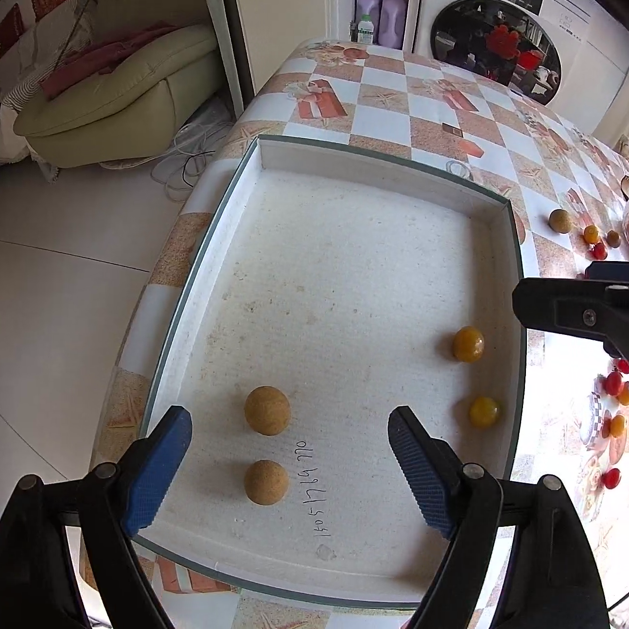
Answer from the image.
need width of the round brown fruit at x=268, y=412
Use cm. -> 2.5
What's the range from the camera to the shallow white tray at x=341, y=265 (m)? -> 0.200
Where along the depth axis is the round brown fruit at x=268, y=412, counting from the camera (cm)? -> 15.2
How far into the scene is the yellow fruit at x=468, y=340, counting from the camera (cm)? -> 16.2
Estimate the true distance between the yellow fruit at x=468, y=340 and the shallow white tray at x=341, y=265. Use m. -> 0.098
